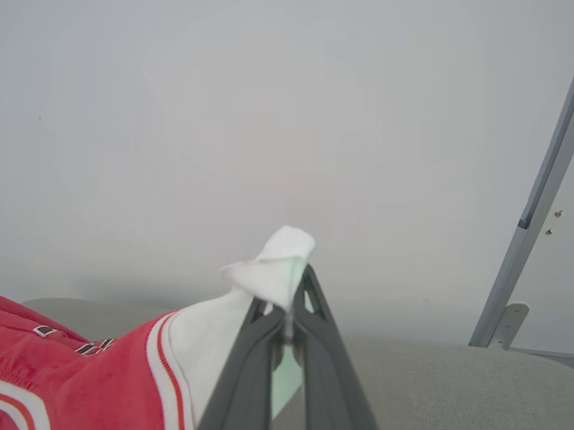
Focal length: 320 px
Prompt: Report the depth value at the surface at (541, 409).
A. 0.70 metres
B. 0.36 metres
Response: B.

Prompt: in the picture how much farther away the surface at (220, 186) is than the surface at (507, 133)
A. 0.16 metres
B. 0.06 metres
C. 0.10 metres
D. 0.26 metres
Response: A.

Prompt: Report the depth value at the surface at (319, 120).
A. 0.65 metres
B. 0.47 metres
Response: B.

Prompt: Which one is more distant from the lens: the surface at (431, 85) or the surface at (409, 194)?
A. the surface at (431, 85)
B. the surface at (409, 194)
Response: B.

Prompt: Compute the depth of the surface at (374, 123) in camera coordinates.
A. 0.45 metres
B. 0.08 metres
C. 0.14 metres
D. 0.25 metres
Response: A.

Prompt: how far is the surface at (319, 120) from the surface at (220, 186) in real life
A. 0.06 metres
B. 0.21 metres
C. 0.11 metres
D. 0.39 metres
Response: B.

